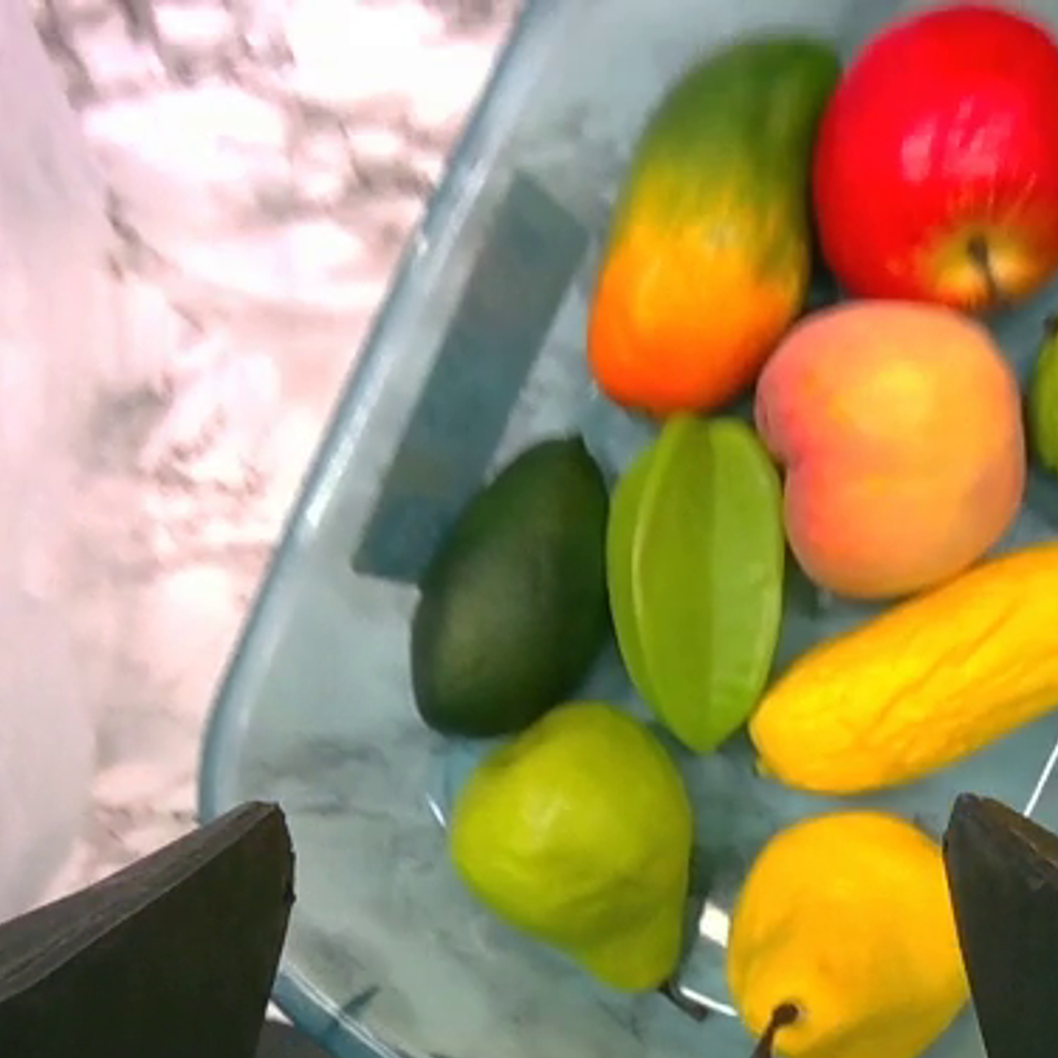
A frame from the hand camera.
Input: Find the true width of the peach @ (890, 424).
Output: 0.063 m
Input: what depth is the bumpy yellow fruit @ (1045, 622) at
Output: 0.297 m
